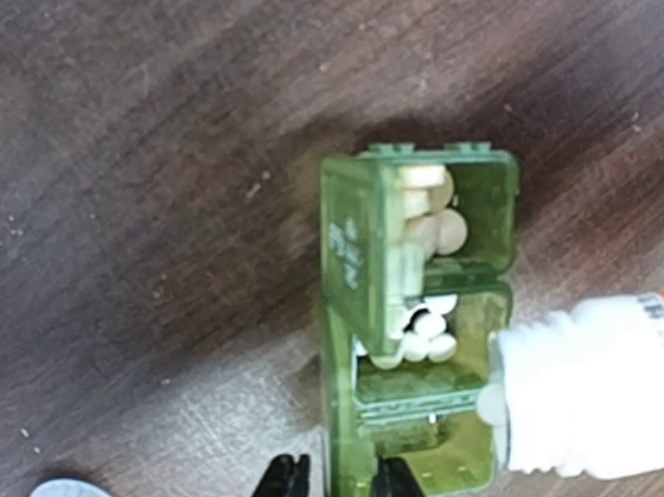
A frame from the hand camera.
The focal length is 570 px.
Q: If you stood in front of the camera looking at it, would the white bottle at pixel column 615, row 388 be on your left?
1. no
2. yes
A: 2. yes
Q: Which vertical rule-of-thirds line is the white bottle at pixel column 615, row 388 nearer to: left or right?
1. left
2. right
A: 2. right
